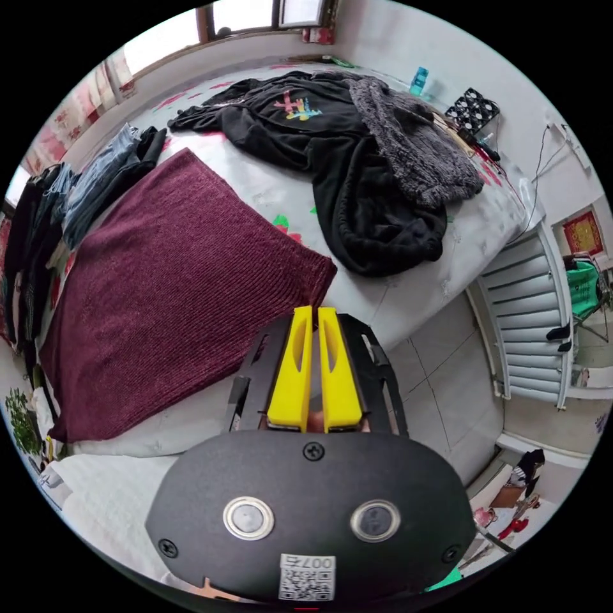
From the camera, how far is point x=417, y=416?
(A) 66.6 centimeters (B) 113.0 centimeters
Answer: (B)
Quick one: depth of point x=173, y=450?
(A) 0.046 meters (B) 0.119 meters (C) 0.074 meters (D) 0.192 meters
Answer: (D)
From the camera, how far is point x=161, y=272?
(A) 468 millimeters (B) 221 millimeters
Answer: (B)
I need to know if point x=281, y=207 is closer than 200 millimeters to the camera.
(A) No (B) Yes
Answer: (A)
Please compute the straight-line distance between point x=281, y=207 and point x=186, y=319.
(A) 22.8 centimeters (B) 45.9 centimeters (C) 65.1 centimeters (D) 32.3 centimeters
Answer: (A)
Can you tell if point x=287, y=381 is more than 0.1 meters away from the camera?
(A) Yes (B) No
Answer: (B)
